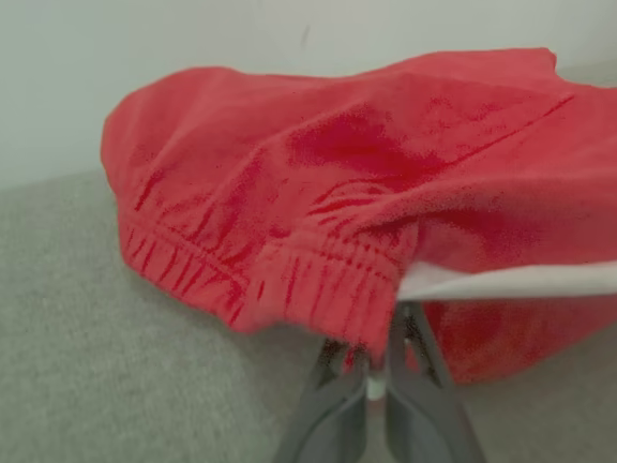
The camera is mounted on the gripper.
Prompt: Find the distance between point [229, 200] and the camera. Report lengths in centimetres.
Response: around 18.2 cm

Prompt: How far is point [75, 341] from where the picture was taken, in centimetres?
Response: around 17.3 cm

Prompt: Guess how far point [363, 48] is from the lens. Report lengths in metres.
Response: around 0.493 m

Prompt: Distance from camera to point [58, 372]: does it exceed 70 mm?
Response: yep

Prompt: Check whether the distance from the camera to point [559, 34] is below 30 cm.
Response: nope

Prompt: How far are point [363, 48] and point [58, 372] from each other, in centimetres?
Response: around 41.1 cm

